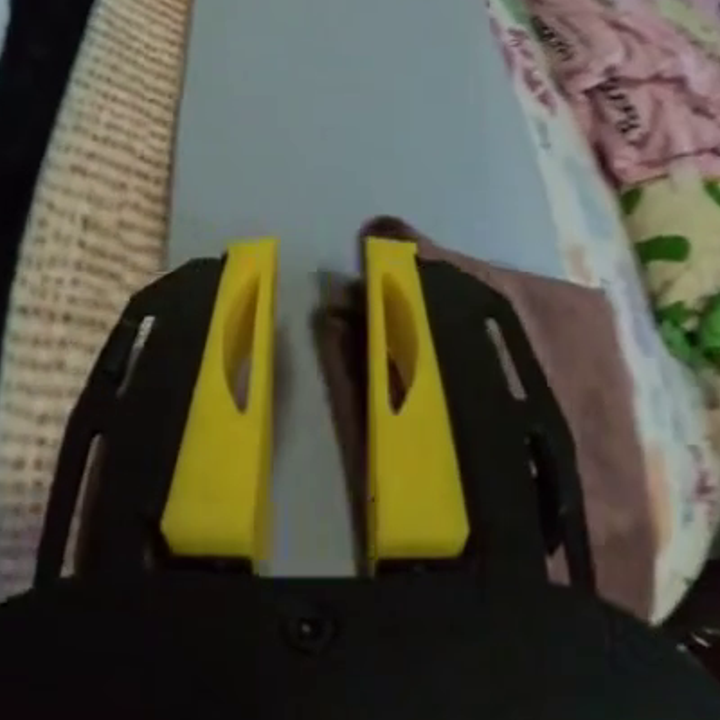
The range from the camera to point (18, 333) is 0.15 m.
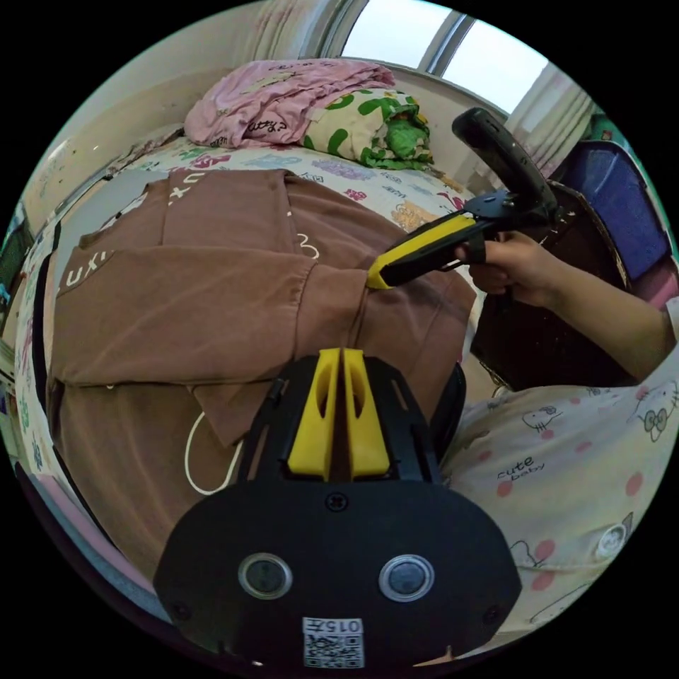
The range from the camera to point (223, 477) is 0.12 m.
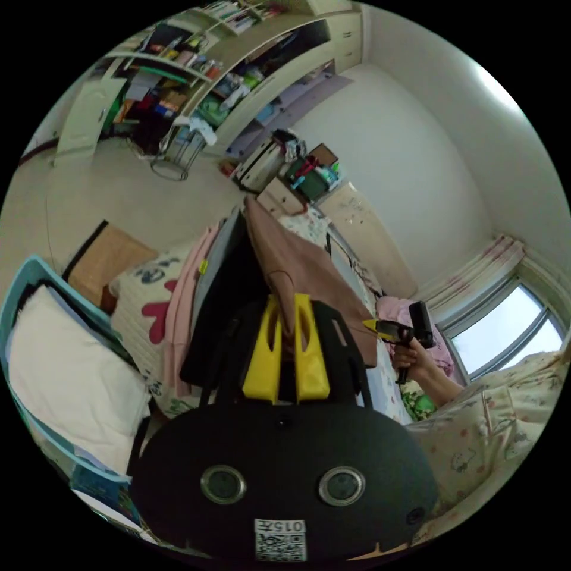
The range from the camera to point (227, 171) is 1.61 m.
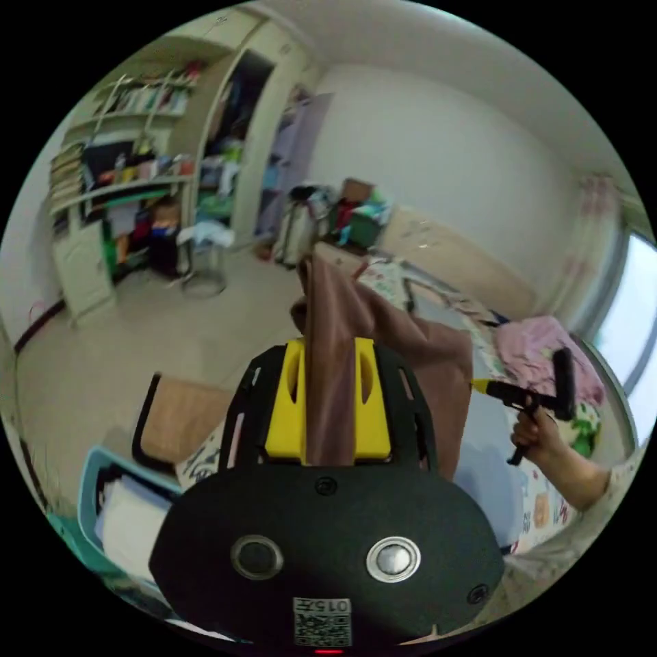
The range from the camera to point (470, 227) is 1.39 m.
